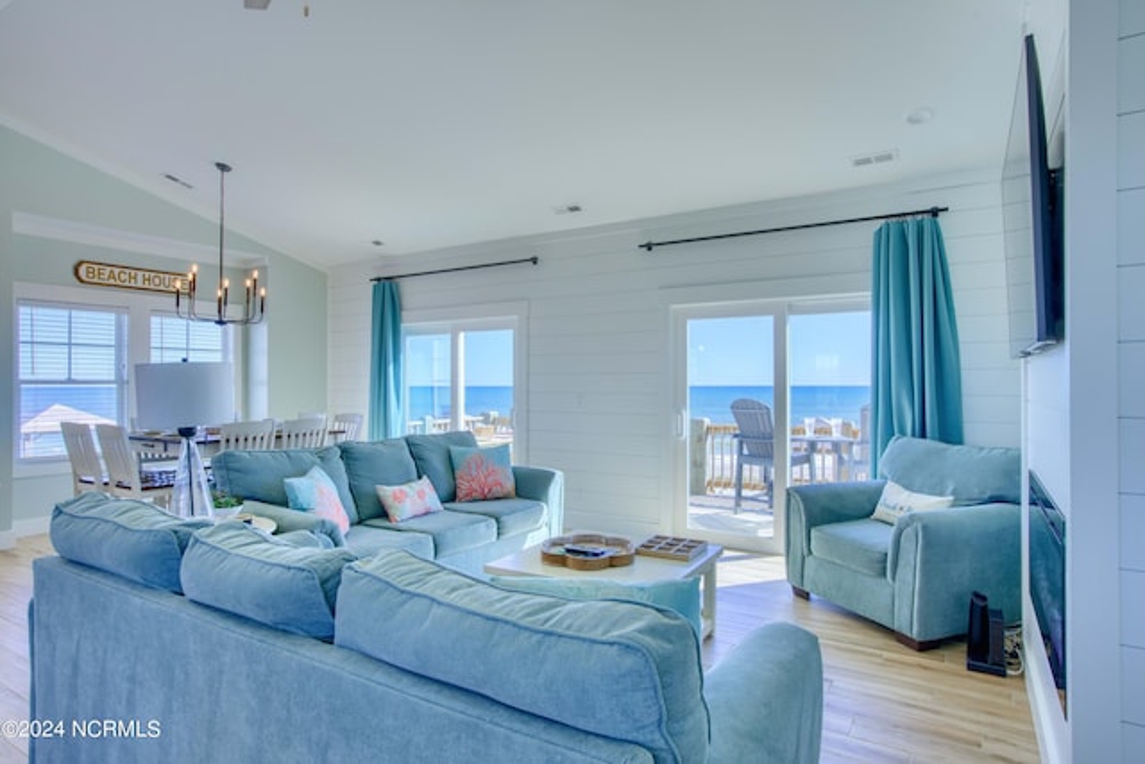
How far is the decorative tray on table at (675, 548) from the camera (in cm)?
310.4
